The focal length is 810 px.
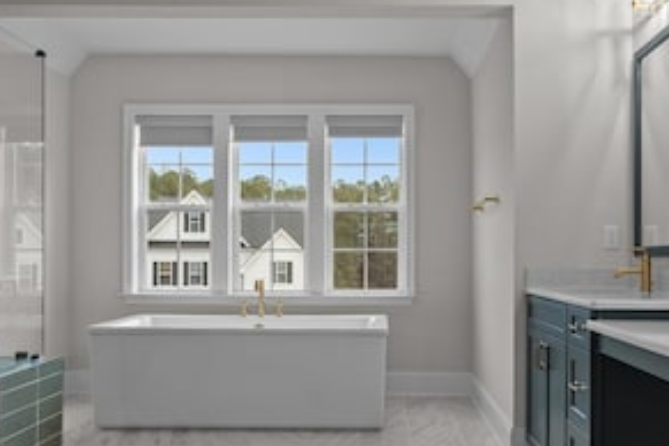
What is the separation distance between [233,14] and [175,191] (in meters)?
2.23

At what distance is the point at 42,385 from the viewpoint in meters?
4.12

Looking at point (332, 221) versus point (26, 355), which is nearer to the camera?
point (26, 355)

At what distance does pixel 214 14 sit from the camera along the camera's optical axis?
14.7 ft

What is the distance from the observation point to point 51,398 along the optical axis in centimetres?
422

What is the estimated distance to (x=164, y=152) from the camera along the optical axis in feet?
21.0

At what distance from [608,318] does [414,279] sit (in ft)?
10.6

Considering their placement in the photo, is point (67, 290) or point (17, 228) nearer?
point (17, 228)

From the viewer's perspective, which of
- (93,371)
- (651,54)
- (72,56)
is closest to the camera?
(651,54)

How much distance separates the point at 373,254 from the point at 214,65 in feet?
6.20

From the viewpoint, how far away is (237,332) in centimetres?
483

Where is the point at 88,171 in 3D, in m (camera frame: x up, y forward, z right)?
(0.39, 6.30, -1.87)

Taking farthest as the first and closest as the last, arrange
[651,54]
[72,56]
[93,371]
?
[72,56] → [93,371] → [651,54]

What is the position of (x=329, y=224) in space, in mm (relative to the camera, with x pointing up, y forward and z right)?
(-14, 6327, -30)

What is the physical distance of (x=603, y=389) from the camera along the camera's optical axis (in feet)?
9.33

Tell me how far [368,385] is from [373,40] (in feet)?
8.15

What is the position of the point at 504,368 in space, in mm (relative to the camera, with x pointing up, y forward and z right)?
(-827, 4509, 963)

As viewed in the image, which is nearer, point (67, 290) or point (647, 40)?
point (647, 40)

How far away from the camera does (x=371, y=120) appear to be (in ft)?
20.6

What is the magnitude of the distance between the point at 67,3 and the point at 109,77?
1.96 m

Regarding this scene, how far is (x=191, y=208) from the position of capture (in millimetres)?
6386

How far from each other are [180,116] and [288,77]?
2.90 ft

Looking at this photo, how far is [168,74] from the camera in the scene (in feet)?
20.7
